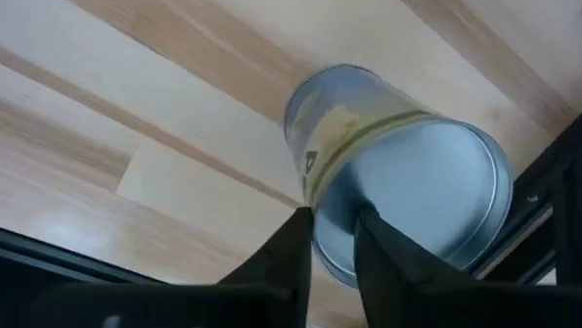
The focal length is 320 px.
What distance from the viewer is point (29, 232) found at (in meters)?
0.195

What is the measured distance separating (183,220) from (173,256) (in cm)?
2.8

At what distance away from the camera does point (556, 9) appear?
159mm

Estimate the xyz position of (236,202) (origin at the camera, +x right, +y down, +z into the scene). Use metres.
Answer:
(-0.033, 0.023, 0.193)

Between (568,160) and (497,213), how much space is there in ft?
0.384

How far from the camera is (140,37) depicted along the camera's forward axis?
15.8 centimetres

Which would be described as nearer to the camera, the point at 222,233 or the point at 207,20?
the point at 207,20

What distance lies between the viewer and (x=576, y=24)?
0.162 meters

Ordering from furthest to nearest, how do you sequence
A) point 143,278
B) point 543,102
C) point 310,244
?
point 143,278
point 543,102
point 310,244

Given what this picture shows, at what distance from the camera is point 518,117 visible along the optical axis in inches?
7.07

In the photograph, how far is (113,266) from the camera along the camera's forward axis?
0.675 feet

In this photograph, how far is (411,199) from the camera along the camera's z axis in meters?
0.107

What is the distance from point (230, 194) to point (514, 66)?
0.577 feet

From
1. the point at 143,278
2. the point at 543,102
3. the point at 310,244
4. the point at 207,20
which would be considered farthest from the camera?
the point at 143,278

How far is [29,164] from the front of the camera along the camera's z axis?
17.9 cm

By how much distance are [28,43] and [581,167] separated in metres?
0.306

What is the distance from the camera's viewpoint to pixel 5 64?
16.0 centimetres

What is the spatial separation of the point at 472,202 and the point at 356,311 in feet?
0.502

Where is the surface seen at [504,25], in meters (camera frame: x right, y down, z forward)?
(0.111, -0.072, 0.161)

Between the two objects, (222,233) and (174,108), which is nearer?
(174,108)

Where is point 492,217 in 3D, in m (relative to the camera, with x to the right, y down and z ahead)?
(0.074, 0.020, 0.113)

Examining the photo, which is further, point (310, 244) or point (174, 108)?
point (174, 108)

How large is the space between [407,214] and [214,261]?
14.3 centimetres
